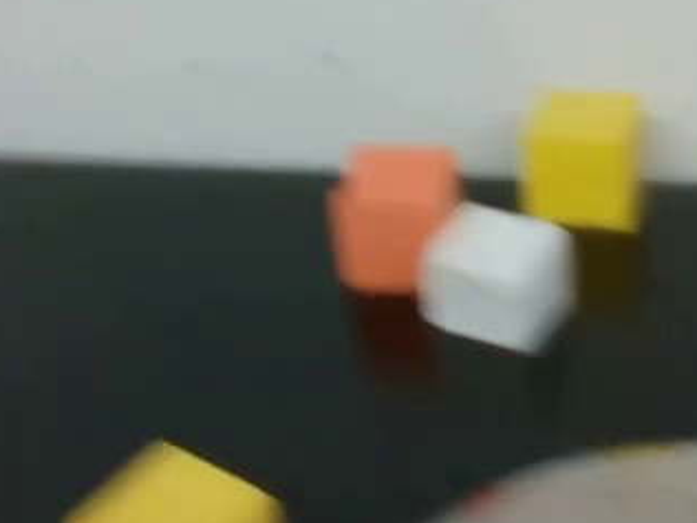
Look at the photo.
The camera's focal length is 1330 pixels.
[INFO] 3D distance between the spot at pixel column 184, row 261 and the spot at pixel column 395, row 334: 9.4 centimeters
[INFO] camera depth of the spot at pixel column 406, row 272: 44.8 centimeters
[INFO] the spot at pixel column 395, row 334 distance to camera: 43.4 centimeters
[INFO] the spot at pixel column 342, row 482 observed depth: 37.8 centimeters
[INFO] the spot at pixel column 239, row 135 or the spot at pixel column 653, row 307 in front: the spot at pixel column 653, row 307
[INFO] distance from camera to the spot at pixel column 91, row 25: 53.6 centimeters
